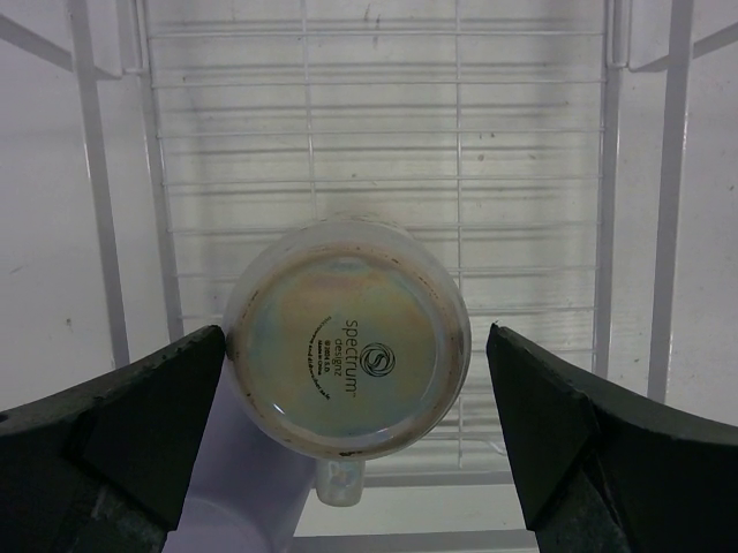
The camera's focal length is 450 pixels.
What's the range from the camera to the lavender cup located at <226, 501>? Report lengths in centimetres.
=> roughly 14.8cm
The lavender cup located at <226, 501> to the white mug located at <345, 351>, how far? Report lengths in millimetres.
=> roughly 63mm
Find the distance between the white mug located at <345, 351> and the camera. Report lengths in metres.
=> roughly 0.155m
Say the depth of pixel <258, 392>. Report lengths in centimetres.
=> roughly 15.5cm
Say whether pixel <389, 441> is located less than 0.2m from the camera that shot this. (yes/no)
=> yes
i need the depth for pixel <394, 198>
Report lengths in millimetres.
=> roughly 304mm
